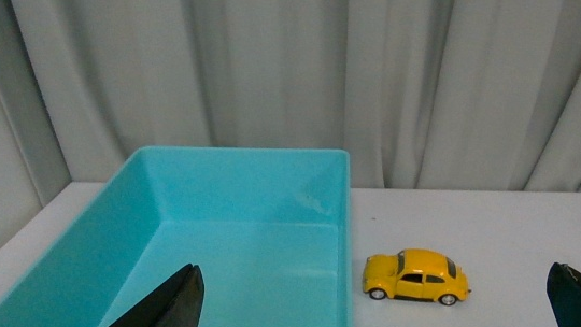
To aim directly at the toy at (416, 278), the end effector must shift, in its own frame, down.
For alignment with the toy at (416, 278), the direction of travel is right.
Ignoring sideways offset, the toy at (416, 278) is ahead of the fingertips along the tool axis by 21.7 cm.
